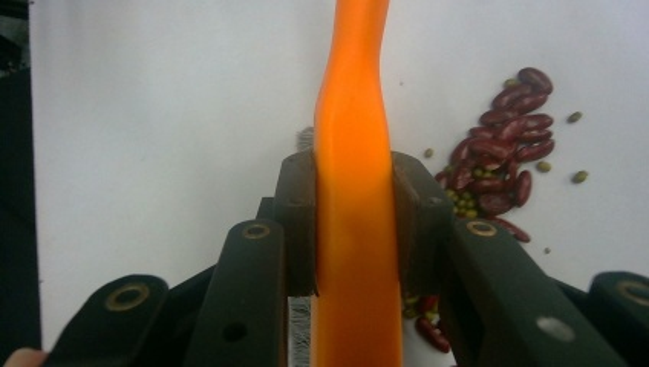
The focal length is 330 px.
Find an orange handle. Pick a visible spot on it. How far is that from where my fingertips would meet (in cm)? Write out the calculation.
Where the fingertips would meet: pixel (350, 209), depth ≈ 11.2 cm
Orange handle: pixel (357, 305), depth ≈ 8.3 cm
Forward = object depth − fingertip depth = 8.3 − 11.2 = -2.9 cm
Right of the fingertips ≈ 0.0 cm
Down from the fingertips ≈ 2.2 cm
Straight-line distance = √(forward² + right² + down²) = √((-2.9)² + 0.0² + 2.2²) = 3.6 cm
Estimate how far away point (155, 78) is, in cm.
19.2
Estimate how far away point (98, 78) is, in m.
0.200
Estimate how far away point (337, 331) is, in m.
0.082
